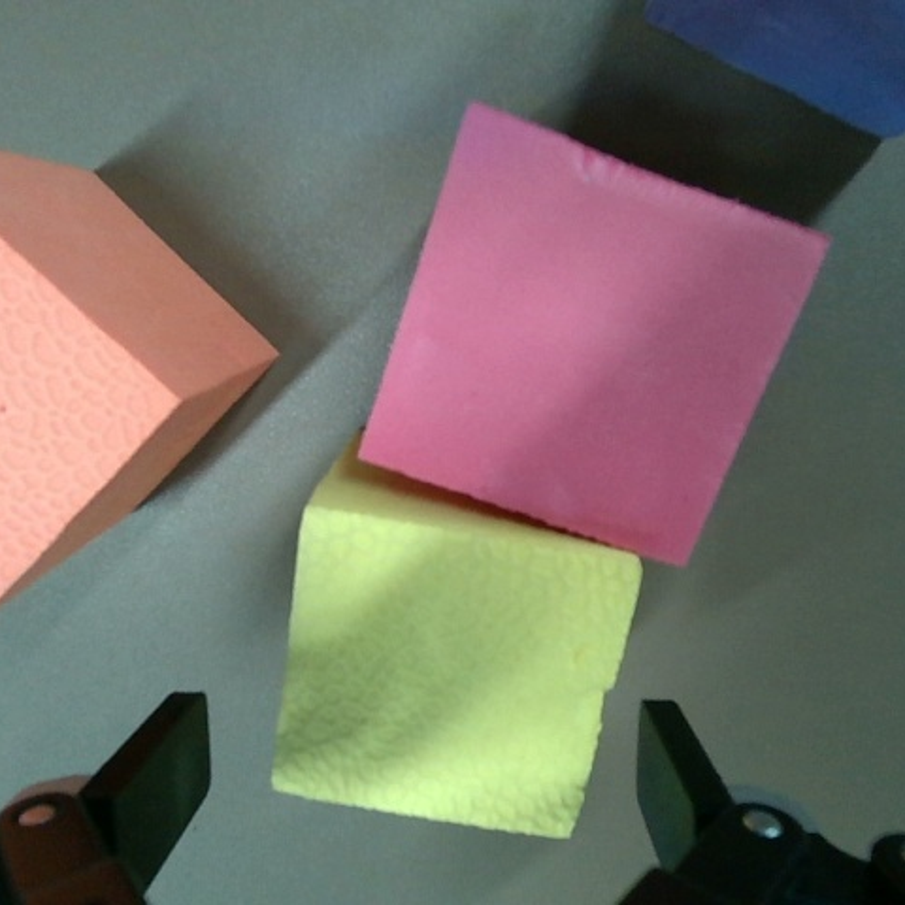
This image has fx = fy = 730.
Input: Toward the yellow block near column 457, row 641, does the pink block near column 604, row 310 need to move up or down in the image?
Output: Down
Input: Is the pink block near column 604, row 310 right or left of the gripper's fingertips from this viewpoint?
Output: Right
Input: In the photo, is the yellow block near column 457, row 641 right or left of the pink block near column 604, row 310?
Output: Left
